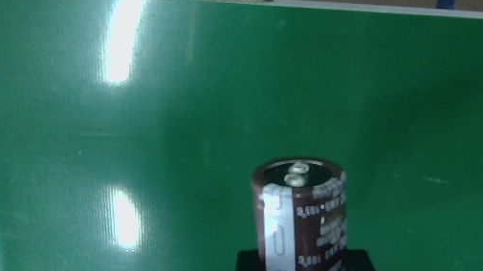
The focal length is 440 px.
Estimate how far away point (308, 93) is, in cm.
17.2
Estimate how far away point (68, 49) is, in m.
0.157
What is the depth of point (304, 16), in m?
0.162
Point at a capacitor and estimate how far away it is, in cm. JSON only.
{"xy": [298, 192], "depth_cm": 12.8}
